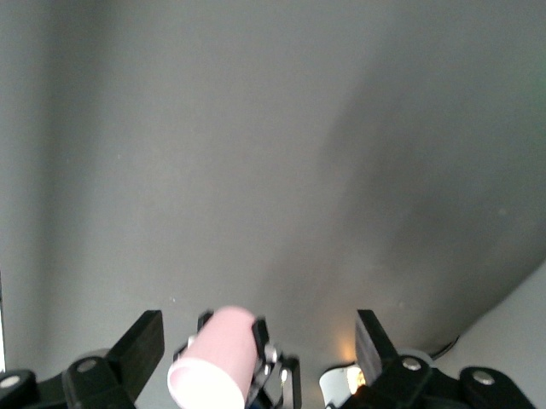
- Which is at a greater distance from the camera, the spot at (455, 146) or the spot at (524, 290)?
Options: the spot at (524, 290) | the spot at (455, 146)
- the spot at (524, 290)
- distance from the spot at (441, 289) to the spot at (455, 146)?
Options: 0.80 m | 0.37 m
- 0.37 m
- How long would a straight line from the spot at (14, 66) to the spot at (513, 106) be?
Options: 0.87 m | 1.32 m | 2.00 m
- 0.87 m
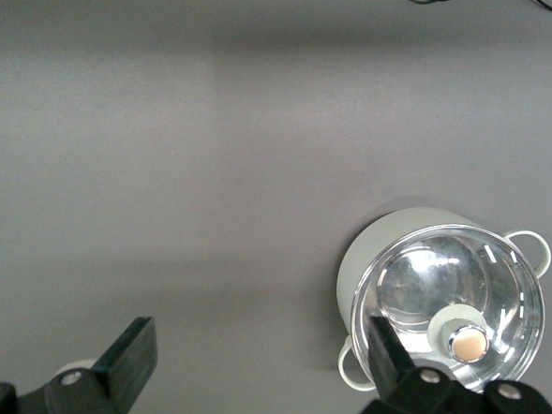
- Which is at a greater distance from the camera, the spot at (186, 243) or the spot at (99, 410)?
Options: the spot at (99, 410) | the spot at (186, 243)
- the spot at (186, 243)
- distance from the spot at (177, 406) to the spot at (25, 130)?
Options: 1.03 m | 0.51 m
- 0.51 m
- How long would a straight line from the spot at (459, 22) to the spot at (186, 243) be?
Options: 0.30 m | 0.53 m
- 0.53 m
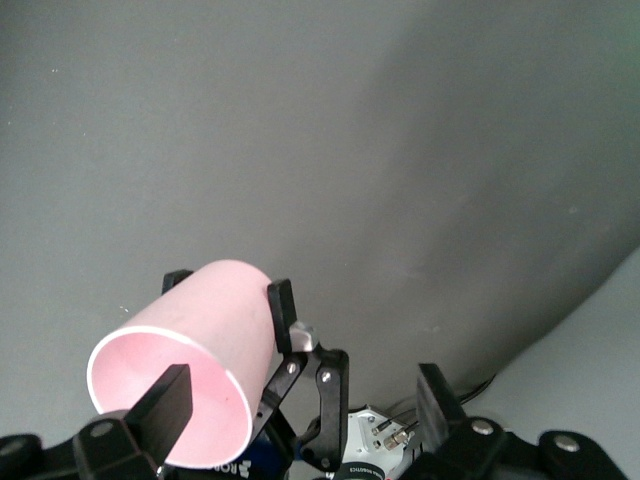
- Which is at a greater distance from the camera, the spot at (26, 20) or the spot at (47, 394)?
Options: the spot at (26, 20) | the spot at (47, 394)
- the spot at (47, 394)
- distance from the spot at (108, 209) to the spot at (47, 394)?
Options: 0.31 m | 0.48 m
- 0.48 m
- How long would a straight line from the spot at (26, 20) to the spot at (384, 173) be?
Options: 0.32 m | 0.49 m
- 0.49 m
